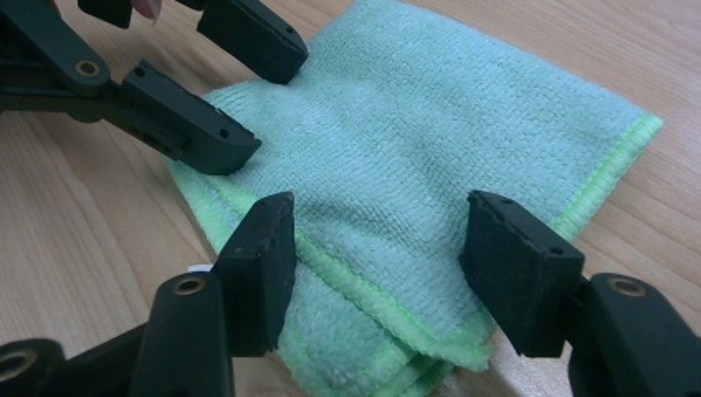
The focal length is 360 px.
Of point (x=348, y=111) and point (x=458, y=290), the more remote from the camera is point (x=348, y=111).
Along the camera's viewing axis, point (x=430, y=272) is nine centimetres out.
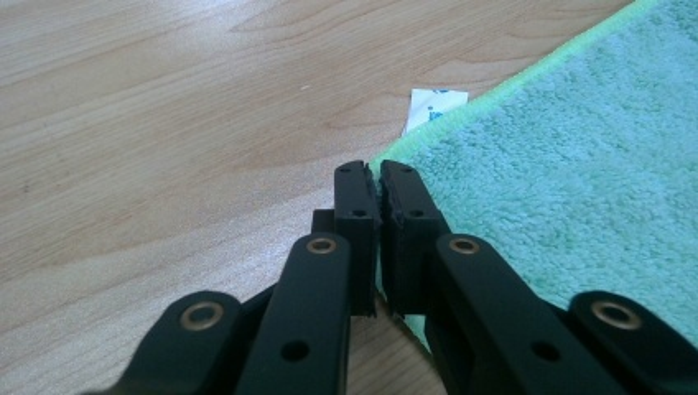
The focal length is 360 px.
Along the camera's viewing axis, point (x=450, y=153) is eleven centimetres out.
